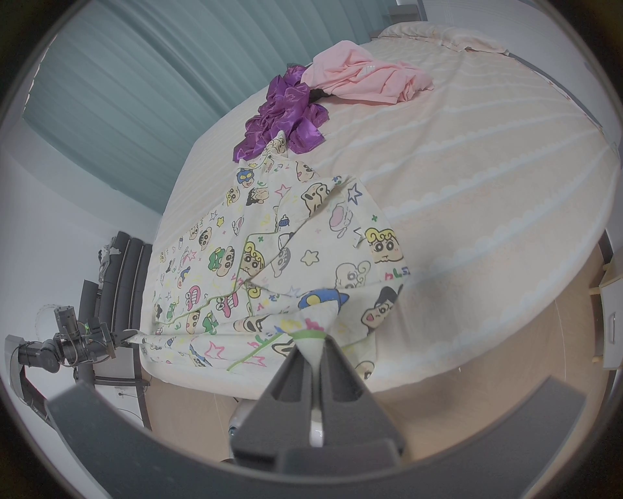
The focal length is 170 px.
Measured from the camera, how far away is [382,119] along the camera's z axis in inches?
9.95

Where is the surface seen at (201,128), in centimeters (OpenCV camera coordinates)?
(-98.9, -109.2, 113.8)

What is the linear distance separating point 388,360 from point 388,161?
0.830ft

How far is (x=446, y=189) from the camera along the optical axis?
16.7cm

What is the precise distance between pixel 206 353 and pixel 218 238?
21.4 cm

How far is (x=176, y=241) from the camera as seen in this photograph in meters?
0.406

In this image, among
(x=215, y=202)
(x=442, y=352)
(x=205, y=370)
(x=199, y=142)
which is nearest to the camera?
(x=442, y=352)

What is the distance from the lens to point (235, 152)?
0.414 m

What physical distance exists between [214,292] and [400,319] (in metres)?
0.264

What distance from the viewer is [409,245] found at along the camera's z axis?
0.544 feet

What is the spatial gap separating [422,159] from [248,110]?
35.12 inches

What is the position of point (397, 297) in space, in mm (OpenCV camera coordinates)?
(86, 47, 154)

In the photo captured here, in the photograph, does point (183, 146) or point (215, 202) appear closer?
point (215, 202)

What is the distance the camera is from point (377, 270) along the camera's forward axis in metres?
0.163

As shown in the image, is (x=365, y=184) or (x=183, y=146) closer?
(x=365, y=184)

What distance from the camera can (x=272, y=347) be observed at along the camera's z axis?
0.573 ft

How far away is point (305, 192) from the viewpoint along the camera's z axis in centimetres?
22.2

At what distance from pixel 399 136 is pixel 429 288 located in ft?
0.778

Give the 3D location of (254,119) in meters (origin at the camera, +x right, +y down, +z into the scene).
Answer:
(-0.187, -0.426, 0.447)

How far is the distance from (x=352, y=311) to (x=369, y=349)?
0.145 ft

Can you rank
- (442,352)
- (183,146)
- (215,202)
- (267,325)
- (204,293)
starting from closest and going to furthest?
1. (442,352)
2. (267,325)
3. (204,293)
4. (215,202)
5. (183,146)

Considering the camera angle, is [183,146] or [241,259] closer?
[241,259]

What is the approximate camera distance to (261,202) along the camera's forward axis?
0.298 m
